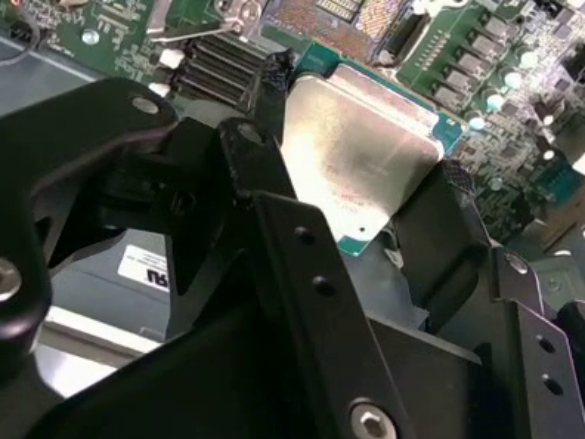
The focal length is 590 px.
> Where along the depth axis is point (74, 331), counting from the camera? Round it.
19 cm
> Need to know the nearer one: point (523, 141) or point (229, 260).
Point (229, 260)
> Would you say point (81, 164) is behind point (389, 247), depth-wise, from the camera's view? Answer yes or no.
No
> Depth to point (136, 135), please. Round it.
10 cm
> If I'm looking through this camera, how far away is point (188, 182)? Round it.
11 cm
